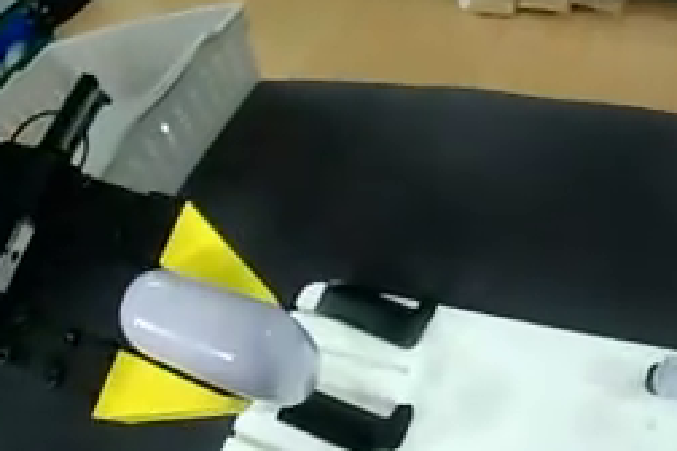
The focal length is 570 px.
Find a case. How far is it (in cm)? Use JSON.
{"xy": [221, 334], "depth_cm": 12.8}
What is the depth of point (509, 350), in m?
0.269
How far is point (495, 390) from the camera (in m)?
0.260
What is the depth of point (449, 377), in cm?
27.1
